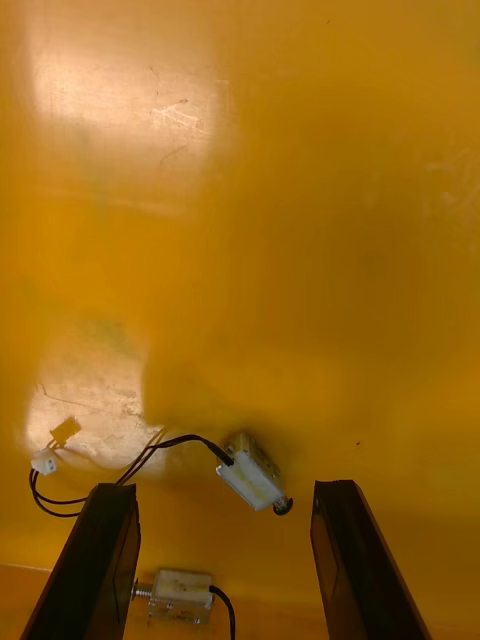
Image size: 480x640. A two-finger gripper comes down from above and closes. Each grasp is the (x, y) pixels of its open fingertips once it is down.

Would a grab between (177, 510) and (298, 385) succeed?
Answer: Yes

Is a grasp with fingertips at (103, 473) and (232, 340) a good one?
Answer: No

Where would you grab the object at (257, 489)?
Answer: [[206, 496], [276, 415]]

